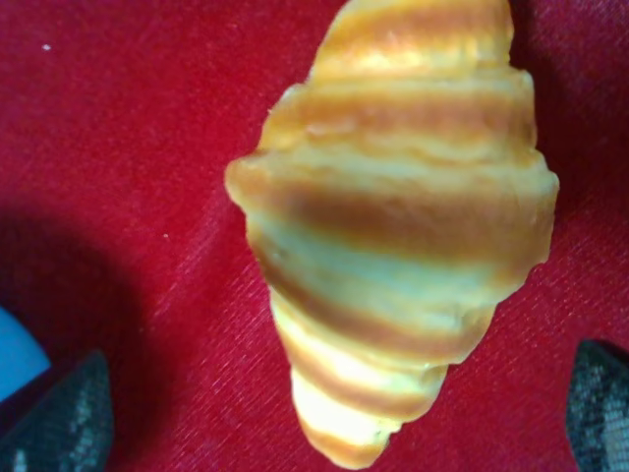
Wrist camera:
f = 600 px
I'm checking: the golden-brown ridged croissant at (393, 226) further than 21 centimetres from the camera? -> No
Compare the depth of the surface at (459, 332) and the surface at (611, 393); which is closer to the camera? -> surface at (611, 393)
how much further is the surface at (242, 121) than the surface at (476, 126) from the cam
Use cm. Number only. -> 4.2
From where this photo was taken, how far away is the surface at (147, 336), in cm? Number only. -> 20.3
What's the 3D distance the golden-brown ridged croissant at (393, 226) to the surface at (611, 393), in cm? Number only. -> 5.3
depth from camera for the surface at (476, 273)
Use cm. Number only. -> 13.9
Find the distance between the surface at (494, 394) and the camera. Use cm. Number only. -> 20.2
